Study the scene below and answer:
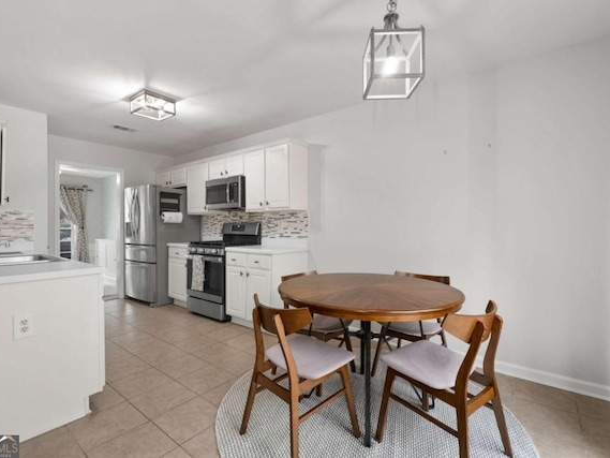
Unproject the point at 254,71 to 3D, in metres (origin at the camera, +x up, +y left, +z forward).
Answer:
(1.32, 0.42, 2.48)

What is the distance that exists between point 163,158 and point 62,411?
173 inches

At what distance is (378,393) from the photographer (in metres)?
2.15

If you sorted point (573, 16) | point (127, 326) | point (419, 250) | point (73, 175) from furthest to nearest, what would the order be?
point (73, 175)
point (127, 326)
point (419, 250)
point (573, 16)

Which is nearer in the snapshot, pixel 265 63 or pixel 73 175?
pixel 265 63

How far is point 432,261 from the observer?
278 cm

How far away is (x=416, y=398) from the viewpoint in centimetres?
209

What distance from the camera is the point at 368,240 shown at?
3171mm

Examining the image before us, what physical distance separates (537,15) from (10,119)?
4.67 metres

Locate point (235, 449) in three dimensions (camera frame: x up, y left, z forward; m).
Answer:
(-1.17, 0.37, 1.57)

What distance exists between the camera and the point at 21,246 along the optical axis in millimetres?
3131

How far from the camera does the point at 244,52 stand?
220 cm

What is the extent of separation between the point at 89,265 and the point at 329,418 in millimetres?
1846

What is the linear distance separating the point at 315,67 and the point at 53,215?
3960 mm

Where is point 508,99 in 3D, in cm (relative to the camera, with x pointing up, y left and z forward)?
(104, -162, 245)

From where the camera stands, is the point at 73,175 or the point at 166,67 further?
the point at 73,175

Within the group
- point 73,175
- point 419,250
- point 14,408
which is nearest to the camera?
point 14,408

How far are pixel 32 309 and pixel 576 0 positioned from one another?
3.55 meters

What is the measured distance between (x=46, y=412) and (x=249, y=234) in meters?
2.76

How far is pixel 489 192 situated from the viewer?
2.52 m

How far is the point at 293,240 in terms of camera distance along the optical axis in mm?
3768

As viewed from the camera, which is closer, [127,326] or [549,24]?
[549,24]

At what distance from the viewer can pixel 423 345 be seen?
1743 millimetres
